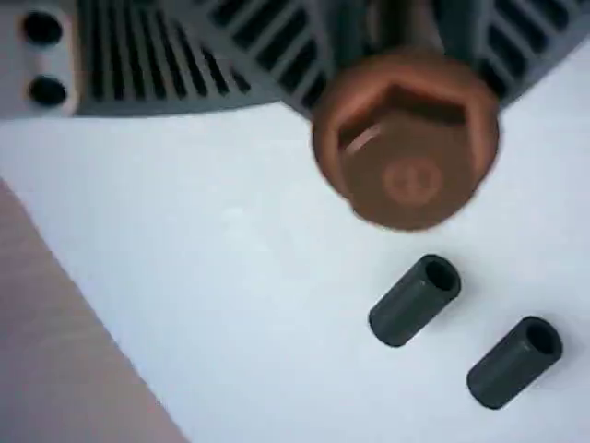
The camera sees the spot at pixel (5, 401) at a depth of 18.6 cm.
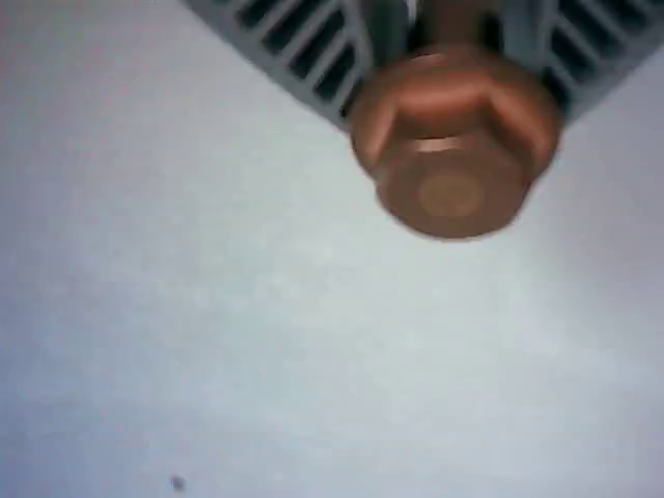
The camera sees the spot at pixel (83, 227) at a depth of 18.7 cm.
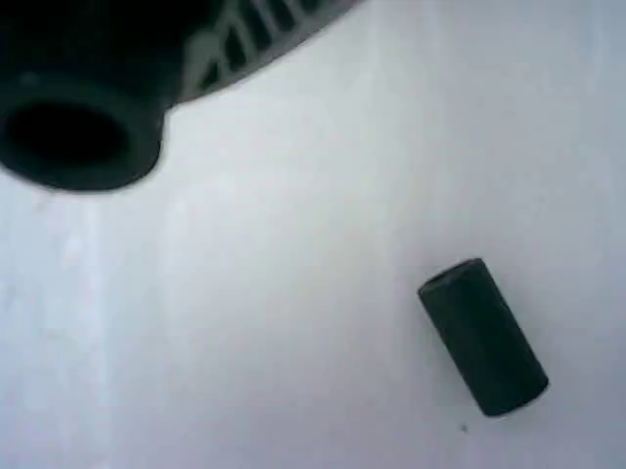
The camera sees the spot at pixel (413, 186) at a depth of 23.5 cm.
